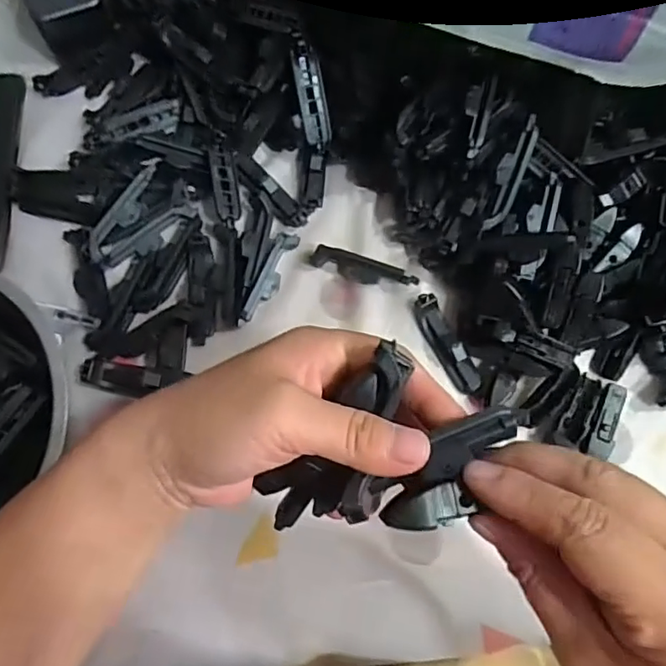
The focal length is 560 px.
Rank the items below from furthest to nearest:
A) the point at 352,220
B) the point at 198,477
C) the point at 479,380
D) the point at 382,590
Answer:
the point at 352,220, the point at 479,380, the point at 382,590, the point at 198,477

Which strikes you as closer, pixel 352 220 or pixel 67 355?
pixel 67 355

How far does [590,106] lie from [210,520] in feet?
1.128

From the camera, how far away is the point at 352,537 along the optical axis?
1.122 ft

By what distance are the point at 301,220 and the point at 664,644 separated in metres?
0.318

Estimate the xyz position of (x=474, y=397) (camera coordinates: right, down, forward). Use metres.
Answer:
(0.094, 0.043, 0.369)

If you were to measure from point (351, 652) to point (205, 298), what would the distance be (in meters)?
0.237

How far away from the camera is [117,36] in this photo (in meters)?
0.432

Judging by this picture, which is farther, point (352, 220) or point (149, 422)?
point (352, 220)

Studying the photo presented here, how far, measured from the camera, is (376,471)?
0.635 feet

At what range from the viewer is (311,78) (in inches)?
15.16

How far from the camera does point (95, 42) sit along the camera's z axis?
0.423 m

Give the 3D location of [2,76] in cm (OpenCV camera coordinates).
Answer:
(-25.1, -19.4, 42.2)

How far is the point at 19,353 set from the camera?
0.329m

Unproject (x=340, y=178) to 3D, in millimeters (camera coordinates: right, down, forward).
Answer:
(5, -118, 423)

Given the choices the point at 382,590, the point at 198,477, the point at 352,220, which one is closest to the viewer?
the point at 198,477

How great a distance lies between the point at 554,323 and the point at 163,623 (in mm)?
298

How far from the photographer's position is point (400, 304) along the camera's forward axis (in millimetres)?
387

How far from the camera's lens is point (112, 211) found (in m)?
0.375

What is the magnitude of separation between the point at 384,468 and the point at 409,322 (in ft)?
0.645

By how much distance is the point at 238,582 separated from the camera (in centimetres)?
33.5

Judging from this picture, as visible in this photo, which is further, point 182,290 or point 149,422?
point 182,290

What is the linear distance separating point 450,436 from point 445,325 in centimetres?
18.1
